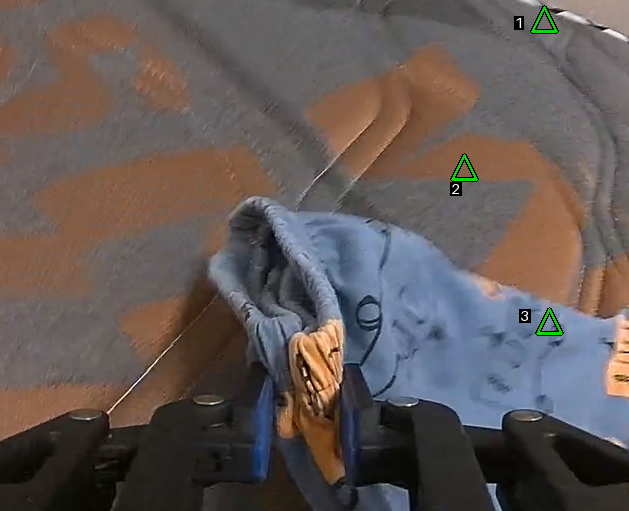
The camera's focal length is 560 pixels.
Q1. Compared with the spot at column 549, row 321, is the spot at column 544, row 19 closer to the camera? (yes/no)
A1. No.

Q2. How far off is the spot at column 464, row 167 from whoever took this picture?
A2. Roughly 371 millimeters from the viewpoint.

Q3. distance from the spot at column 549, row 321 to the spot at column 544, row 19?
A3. About 540 millimeters apart.

